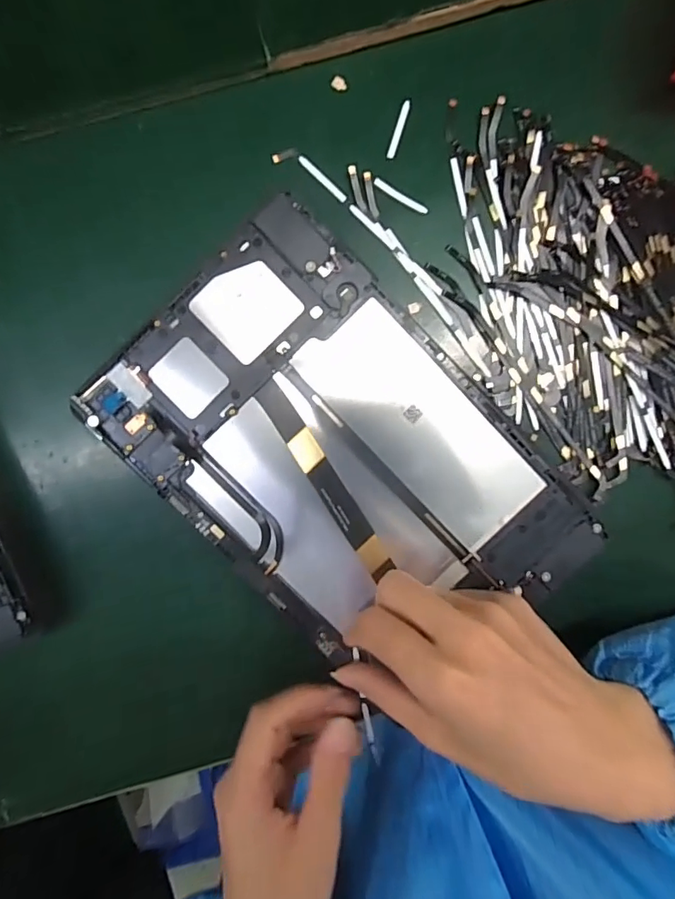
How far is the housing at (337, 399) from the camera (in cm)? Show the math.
Opposite edges: (207, 266), (539, 600)
Real size: about 23.7 cm
Size in pixels = sqrt((539 - 207)^2 + (600 - 266)^2) = 471 px
Focal length: about 500 px
Distance from the camera = focal length * real size / size in pixels = 500 * 23.7 / 471 = 25.2 cm
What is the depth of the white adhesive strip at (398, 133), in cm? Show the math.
Opposite edges: (408, 99), (389, 160)
Real size: about 3.4 cm
Size in pixels = sqrt((408 - 389)^2 + (160 - 99)^2) = 64 px
Distance from the camera = focal length * real size / size in pixels = 500 * 3.4 / 64 = 26.6 cm
